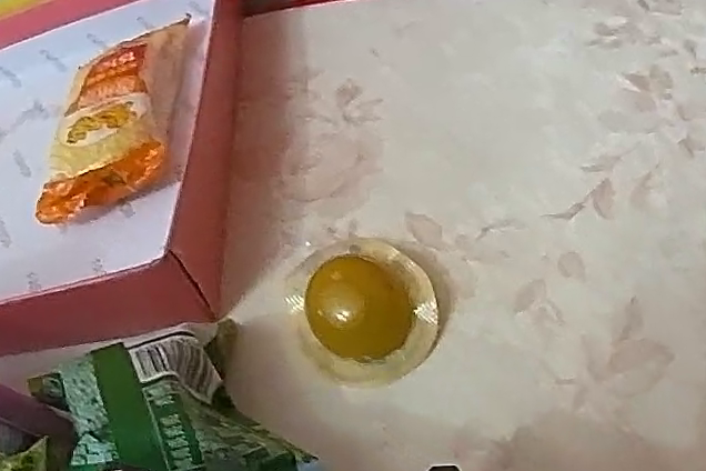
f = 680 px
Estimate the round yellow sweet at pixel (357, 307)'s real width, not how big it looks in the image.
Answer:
2.5 cm.
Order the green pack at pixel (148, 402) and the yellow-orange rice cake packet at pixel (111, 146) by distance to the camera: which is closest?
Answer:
The green pack.
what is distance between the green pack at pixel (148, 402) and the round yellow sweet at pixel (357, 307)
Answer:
5.6 cm.
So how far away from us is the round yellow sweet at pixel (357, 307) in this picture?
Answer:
16.5 cm.
